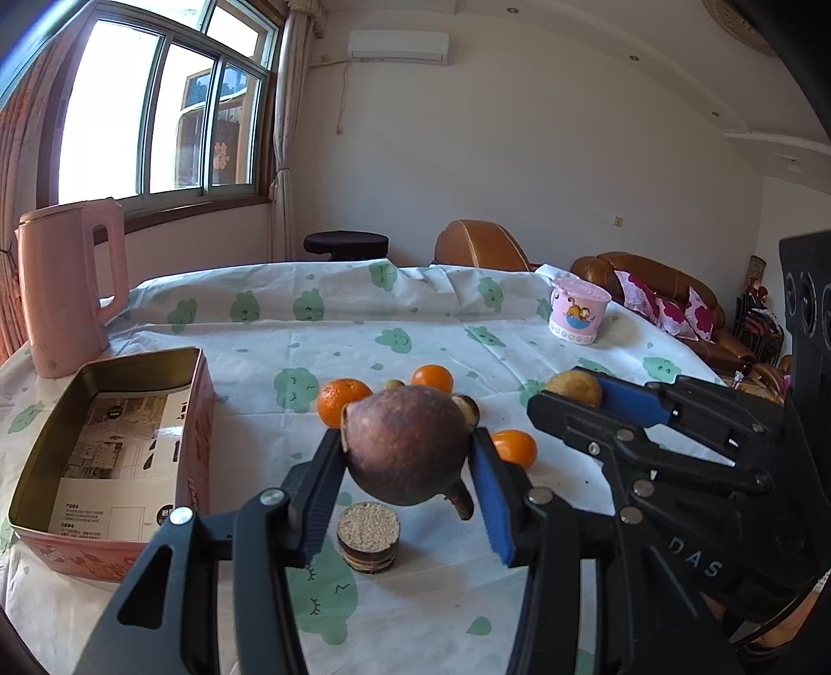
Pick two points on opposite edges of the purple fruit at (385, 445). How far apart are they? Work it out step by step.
Physical size ≈ 4.6 cm
Opposite edges: (341, 440), (467, 455)
Size in the image = sqrt((467 - 341)^2 + (455 - 440)^2) = 127 px
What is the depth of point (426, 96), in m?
1.908
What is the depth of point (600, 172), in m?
2.091
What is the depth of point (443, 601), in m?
0.133
